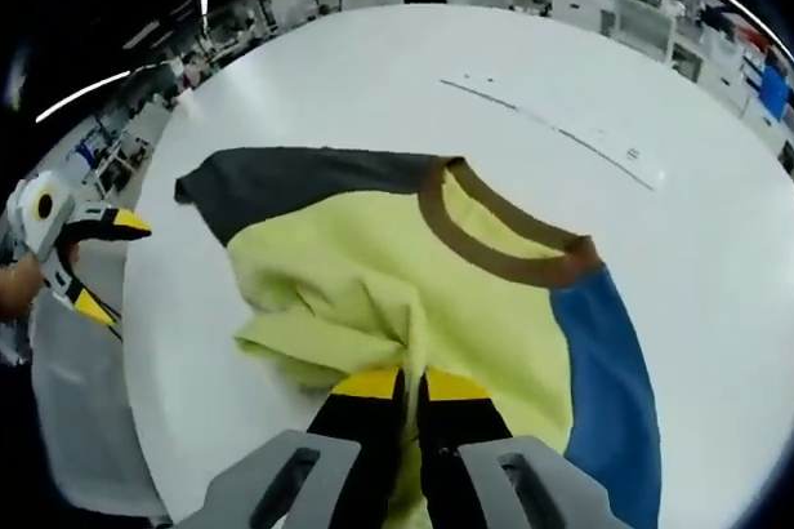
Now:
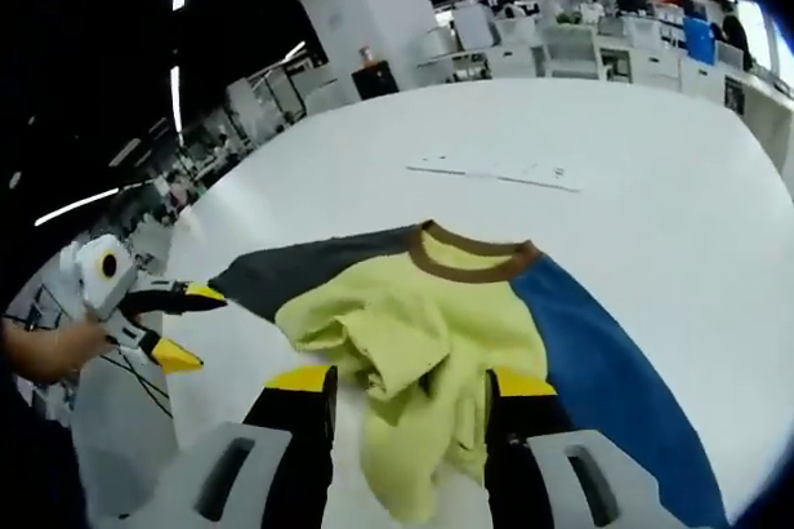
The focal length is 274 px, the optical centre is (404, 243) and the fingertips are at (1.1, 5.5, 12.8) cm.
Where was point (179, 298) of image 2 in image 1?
[109, 227]
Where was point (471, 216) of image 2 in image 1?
[515, 168]
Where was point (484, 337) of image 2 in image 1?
[492, 369]
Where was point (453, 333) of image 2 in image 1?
[448, 346]
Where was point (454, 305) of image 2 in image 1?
[462, 301]
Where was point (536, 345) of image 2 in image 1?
[565, 412]
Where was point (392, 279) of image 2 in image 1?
[385, 230]
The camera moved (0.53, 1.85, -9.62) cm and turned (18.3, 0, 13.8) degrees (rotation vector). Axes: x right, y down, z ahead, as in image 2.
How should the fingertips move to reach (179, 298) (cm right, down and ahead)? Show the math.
Match in image 1: (109, 227)
Lens distortion: large, but it mostly cancels out here
Without the rotation = (109, 227) rotated by (-18.3, 0, -13.8) degrees = (102, 394)
Shift in y = 394 − 298 = 96 px
Pixels from centre = 394 − 243 = 151 px
Depth = (focal length × move down − pixels from centre × move ahead) / shift = (274 × 1.85 − 151 × (-9.62)) / 96 = (506.9 − (-1452.62)) / 96 = 1959.52 / 96 = 20.4 cm
Right of the camera ≈ -22.9 cm
Down from the camera ≈ 5.6 cm
Offset = (right, down, depth) − fingertips = (-22.9, 5.6, 20.4) − (1.1, 5.5, 12.8) = (-24.0, 0.1, 7.6) cm
Between the fingers? no
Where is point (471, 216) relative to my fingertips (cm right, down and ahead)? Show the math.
Match in image 1: (515, 168)
Lens distortion: too large to triangulate
Depth by eye ≈ 32.3 cm
Right of the camera ≈ 8.0 cm
Down from the camera ≈ -3.3 cm
Offset = (right, down, depth) − fingertips = (8.0, -3.3, 32.3) − (1.1, 5.5, 12.8) = (6.9, -8.8, 19.5) cm
Between the fingers? no
